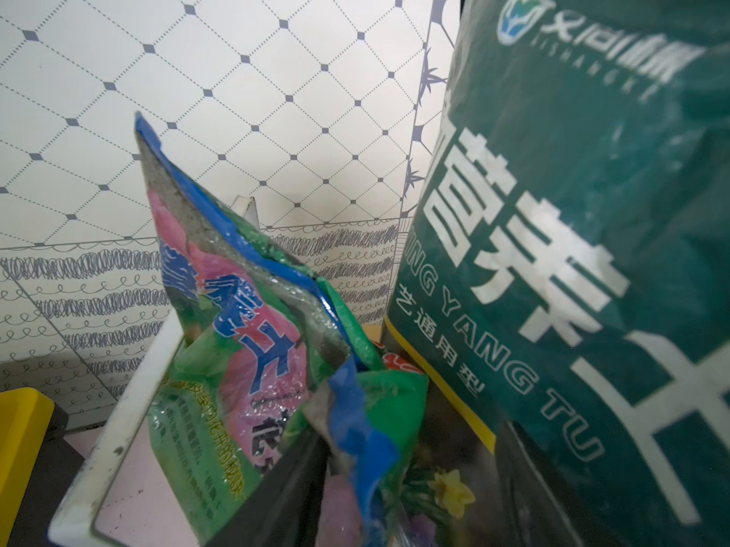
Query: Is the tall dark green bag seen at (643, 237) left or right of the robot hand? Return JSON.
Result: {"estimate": "right"}
